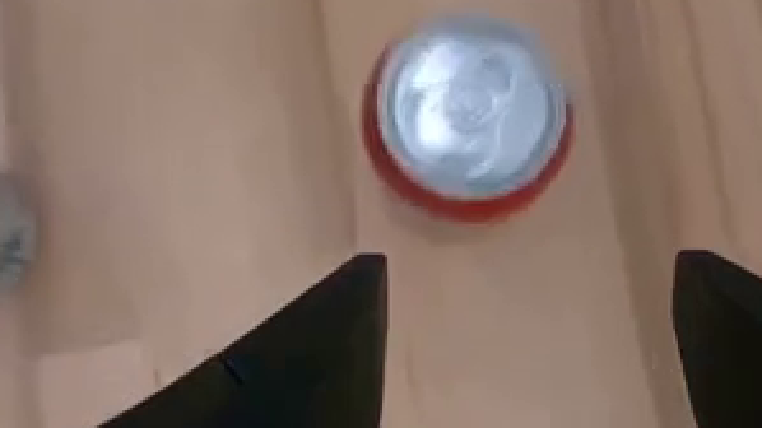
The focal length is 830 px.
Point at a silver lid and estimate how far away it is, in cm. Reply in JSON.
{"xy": [472, 92], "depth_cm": 23.9}
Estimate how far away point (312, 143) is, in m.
0.357
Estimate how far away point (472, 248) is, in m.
0.354
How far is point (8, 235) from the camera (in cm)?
31.4
